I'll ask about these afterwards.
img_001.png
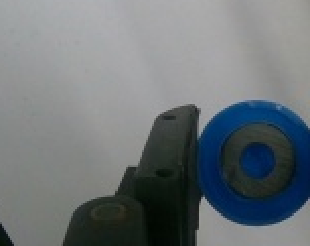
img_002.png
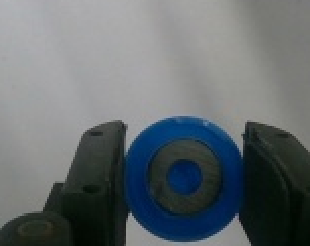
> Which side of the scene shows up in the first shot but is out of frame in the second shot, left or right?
left
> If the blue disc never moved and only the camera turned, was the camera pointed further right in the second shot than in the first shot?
yes
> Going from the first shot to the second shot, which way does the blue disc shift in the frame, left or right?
left
